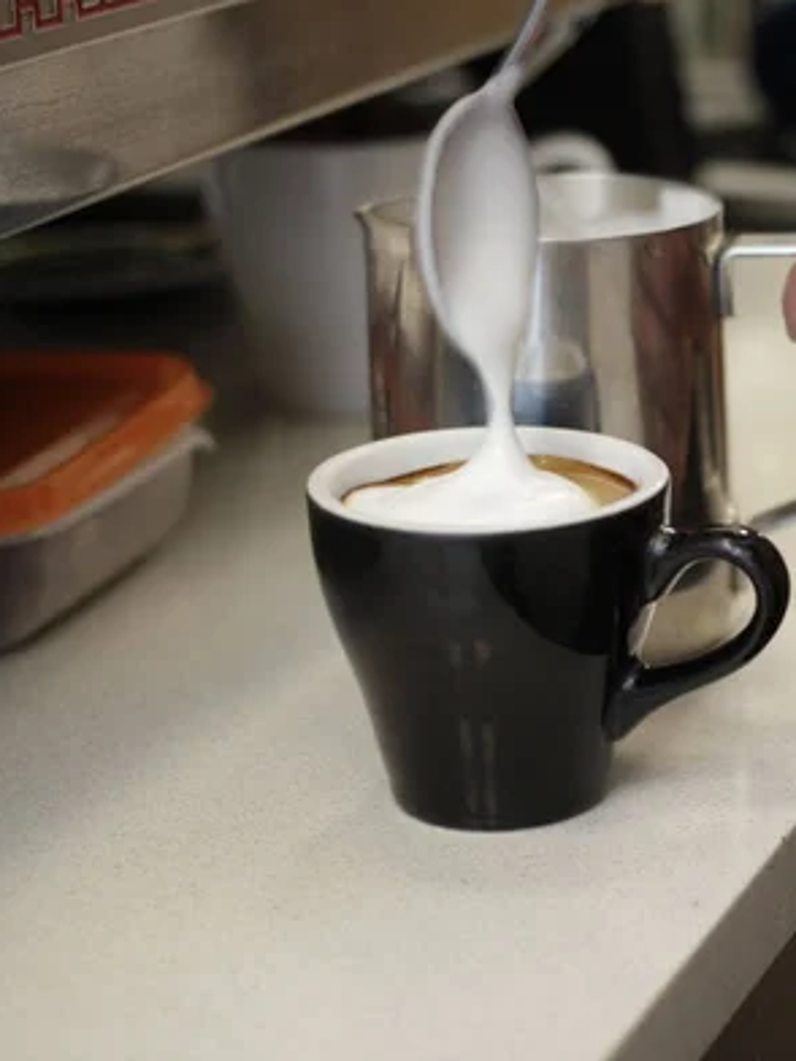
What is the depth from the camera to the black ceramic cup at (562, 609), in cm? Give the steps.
Opposite edges: (323, 597), (790, 597)
Actual size across the view ~ 11.2 cm
Size in the image = 790 - 323 = 467 px
Focal length ~ 2000 px
Distance from the camera = focal length * actual size / size in the image = 2000 * 11.2 / 467 = 48.0 cm
